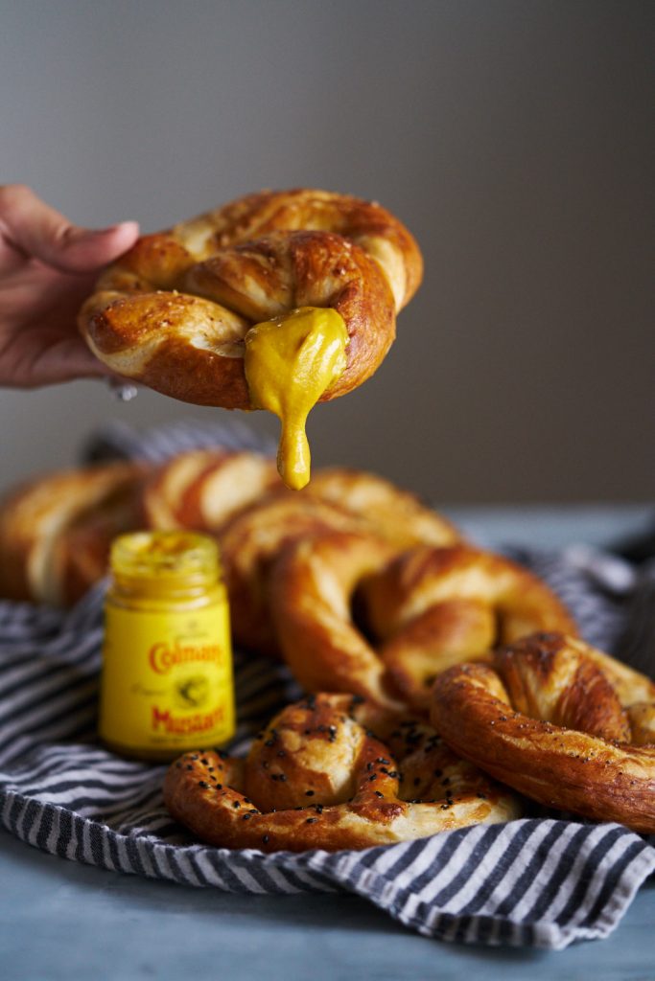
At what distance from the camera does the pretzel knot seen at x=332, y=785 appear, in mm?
roughly 606 mm
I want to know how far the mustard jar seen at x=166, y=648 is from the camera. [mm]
roughly 677 mm
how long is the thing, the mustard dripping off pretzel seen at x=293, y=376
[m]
roughly 0.058 m
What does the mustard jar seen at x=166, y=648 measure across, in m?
roughly 0.049 m
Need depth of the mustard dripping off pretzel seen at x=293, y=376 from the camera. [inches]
roughly 22.7 in
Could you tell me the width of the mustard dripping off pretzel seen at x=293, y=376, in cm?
roughly 2.9 cm
